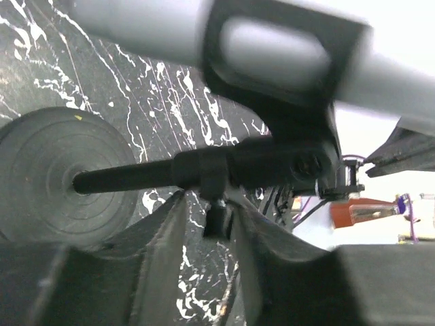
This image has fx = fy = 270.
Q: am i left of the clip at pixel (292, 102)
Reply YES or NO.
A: YES.
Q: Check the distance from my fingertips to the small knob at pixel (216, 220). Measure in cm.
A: I'd put it at 3.7 cm.
